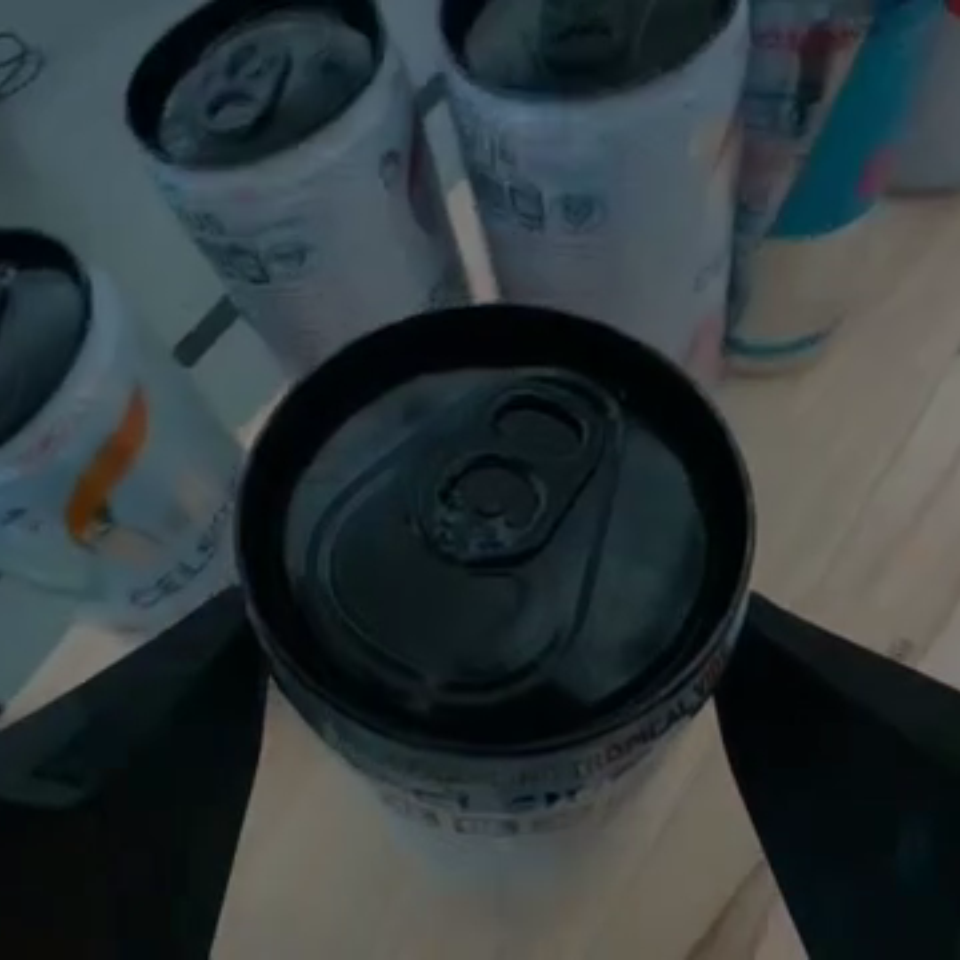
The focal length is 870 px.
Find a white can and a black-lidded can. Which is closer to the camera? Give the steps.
White can: pixel (601, 161), depth ~ 15.3 cm
Black-lidded can: pixel (494, 502), depth ~ 8.8 cm
Depths: 8.8 < 15.3
Closer to the camera: black-lidded can
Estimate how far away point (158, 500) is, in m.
0.167
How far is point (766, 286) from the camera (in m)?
0.244
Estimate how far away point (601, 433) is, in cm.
9.2
